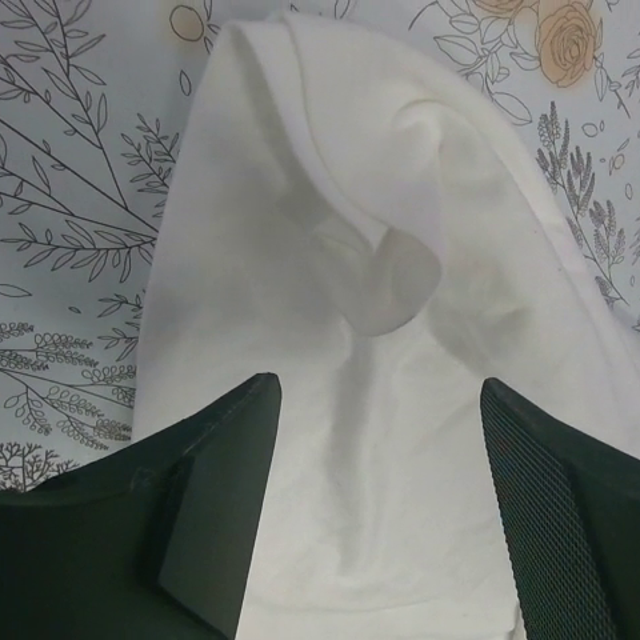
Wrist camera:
How far do I shift left or right to line up with the cloth at [318, 290]? Answer in cm. A rough figure will do. Don't use digits.
Two centimetres to the left.
Along the approach direction, how far must the gripper still advance to reach the cloth at [318, 290]? Answer in cm. A rough figure will do. Don't use digits.
Four centimetres.
